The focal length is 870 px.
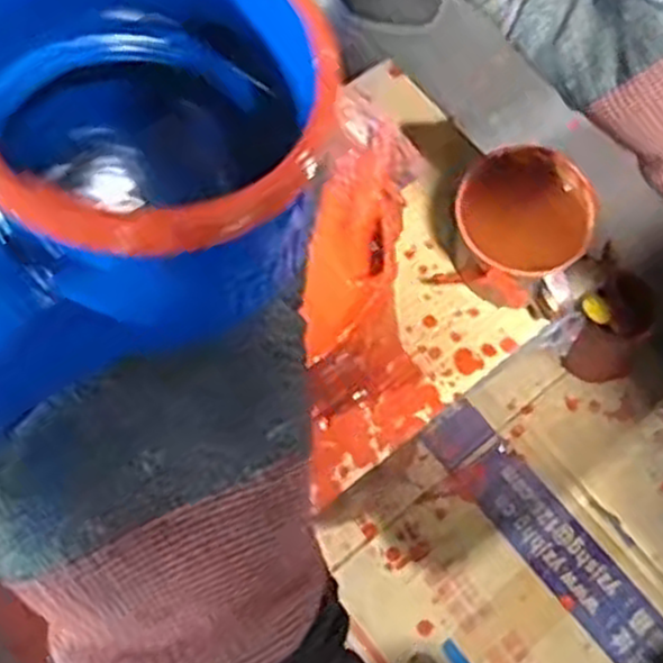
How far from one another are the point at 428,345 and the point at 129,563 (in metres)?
0.413

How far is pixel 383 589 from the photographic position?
77.8 centimetres

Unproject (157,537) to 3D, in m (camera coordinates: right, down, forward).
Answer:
(-0.042, 0.051, 0.230)

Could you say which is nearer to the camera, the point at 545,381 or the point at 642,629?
the point at 642,629

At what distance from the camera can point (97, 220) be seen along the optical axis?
0.550 ft

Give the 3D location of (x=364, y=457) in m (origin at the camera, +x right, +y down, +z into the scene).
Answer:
(0.025, 0.084, 0.591)

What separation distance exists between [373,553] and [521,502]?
14.3cm

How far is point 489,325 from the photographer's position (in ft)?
2.027

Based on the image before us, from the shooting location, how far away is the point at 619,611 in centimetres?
75.2

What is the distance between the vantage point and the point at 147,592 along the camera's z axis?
23.1cm

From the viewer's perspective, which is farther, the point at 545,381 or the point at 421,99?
the point at 545,381

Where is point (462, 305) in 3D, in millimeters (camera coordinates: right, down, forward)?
(98, -19, 627)

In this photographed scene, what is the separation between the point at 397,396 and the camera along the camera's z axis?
60.7 centimetres

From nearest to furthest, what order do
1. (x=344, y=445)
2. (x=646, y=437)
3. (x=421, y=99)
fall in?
(x=344, y=445) → (x=421, y=99) → (x=646, y=437)

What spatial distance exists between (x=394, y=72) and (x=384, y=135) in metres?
0.186

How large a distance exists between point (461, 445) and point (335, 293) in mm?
302

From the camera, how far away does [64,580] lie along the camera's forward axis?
0.224 metres

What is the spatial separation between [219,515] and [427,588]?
57.5 cm

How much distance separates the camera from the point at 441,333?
0.621 meters

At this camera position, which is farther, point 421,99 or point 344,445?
point 421,99

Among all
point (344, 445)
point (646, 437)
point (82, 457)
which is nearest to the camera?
point (82, 457)

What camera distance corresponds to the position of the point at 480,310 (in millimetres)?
623

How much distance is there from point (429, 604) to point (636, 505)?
20.8 centimetres
